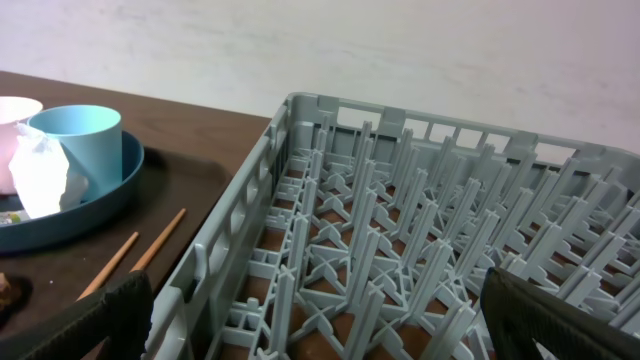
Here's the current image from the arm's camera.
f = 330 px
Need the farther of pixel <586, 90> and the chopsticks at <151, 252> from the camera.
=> pixel <586, 90>
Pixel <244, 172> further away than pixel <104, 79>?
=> No
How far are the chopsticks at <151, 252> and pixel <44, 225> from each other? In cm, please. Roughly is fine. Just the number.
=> 8
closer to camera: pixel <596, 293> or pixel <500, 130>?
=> pixel <596, 293>
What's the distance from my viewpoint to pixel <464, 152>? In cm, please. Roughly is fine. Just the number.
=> 46
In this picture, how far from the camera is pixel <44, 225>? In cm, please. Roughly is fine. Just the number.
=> 26
